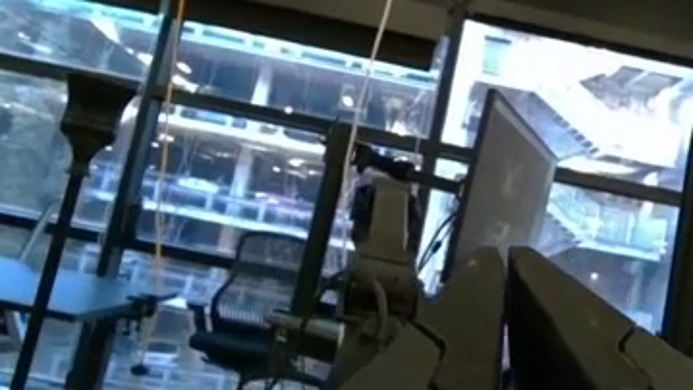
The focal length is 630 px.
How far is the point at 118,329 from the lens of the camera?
249.4 cm

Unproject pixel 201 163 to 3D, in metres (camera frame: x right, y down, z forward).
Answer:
(-0.801, -0.185, 3.701)

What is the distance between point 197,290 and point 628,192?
8.145 feet

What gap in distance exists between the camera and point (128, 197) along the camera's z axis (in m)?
3.72

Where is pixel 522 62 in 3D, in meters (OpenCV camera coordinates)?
(1.018, -0.765, 3.485)

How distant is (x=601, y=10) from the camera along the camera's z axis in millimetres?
3428

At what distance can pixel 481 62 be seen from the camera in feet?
11.54

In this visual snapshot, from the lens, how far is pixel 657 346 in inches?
2.58

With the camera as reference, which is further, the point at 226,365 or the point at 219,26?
the point at 219,26

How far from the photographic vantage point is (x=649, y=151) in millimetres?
3366

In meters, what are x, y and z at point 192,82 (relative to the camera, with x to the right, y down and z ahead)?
(-0.868, -0.653, 3.733)

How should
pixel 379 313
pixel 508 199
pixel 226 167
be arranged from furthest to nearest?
pixel 226 167 → pixel 508 199 → pixel 379 313

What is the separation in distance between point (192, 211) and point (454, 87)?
1638 millimetres

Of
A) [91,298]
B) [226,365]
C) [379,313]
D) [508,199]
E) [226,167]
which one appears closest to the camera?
[379,313]

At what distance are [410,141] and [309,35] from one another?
85.5 cm

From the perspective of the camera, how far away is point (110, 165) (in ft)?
12.28

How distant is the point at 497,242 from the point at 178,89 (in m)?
2.83

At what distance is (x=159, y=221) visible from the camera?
3691 mm

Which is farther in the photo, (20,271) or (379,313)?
(20,271)

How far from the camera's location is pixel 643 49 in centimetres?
338.4

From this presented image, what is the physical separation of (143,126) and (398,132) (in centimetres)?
144.9

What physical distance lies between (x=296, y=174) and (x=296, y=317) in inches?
92.23

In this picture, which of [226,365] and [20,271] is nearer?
[20,271]
